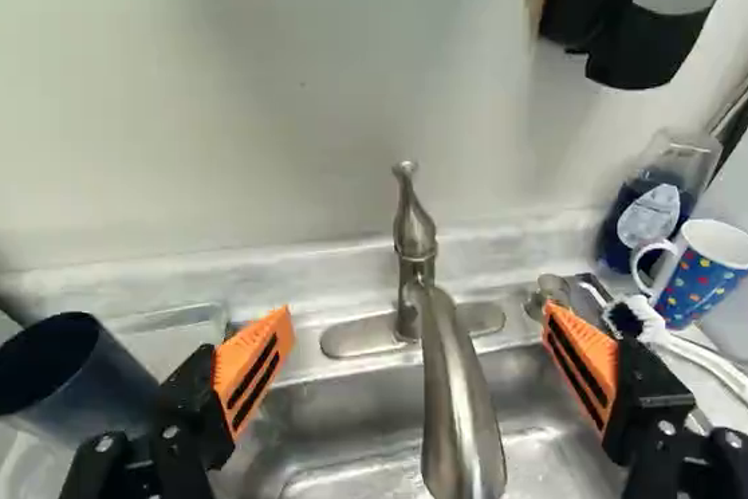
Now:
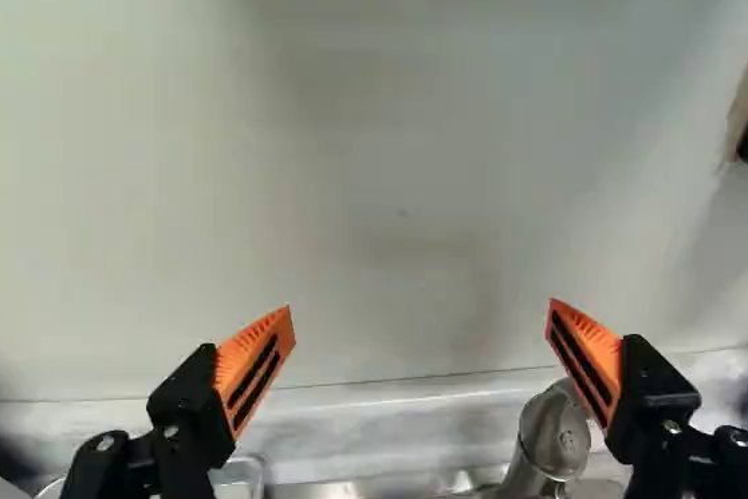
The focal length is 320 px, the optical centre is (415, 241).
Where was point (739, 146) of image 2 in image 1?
[540, 26]
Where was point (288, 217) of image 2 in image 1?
[213, 88]
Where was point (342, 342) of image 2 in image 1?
[275, 203]
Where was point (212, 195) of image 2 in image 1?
[152, 69]
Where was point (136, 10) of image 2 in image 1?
out of view
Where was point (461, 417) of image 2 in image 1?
[377, 265]
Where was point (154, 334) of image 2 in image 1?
[124, 197]
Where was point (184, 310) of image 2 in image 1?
[144, 174]
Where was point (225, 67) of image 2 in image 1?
out of view
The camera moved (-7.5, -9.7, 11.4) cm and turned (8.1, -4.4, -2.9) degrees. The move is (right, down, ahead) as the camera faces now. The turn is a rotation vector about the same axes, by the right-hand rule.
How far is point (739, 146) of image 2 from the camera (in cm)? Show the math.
Same point in image 1: (540, 26)
Lens distortion: too large to triangulate
Depth by eye ≈ 23.2 cm
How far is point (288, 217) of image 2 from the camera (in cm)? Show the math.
Same point in image 1: (213, 88)
Lens distortion: small
With the camera's turn undone = (213, 88) rotated by (-8.1, 4.4, 2.9) degrees = (262, 137)
Shift in y = 137 - 217 = -80 px
Pixels from centre = 137 - 241 = -104 px
Depth = (focal length * move down - pixels from centre * move ahead) / shift = (320 * (-9.7) - (-104) * 11.4) / (-80) = (-3104 - (-1185.6)) / (-80) = -1918.4 / (-80) = 24.0 cm
